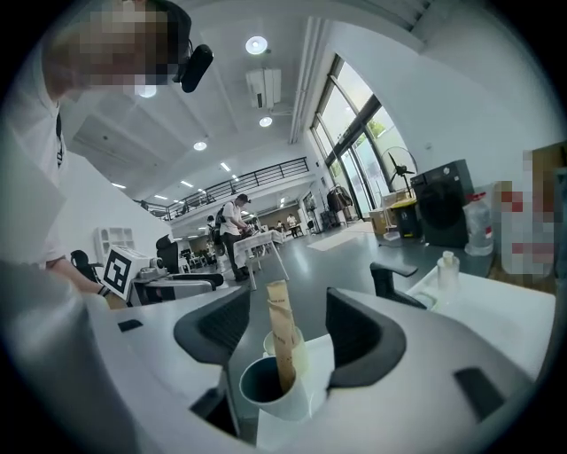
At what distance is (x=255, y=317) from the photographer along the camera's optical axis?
1.180 metres

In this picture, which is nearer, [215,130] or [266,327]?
[266,327]

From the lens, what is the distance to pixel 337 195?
417.1 centimetres

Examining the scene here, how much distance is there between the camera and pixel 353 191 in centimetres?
400.5

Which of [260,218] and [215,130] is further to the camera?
[260,218]

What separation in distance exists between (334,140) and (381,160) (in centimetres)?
211.1

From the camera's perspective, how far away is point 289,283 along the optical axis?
177.5 centimetres

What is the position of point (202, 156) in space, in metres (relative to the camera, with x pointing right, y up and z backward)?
(-4.301, 3.527, -5.859)

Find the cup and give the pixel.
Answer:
(270, 388)

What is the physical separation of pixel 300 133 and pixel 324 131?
67.83 inches

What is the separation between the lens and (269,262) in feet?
10.702

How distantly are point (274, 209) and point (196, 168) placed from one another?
5.031 meters

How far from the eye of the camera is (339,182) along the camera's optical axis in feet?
15.317

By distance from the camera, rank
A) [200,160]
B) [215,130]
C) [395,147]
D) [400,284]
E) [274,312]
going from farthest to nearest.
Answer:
[200,160] → [215,130] → [395,147] → [400,284] → [274,312]

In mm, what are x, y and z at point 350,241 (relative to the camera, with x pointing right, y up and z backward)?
(1370, -365, -2628)

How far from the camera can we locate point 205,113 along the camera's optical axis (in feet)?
12.748

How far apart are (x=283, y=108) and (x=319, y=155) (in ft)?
8.059

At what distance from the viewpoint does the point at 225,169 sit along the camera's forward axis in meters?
6.643
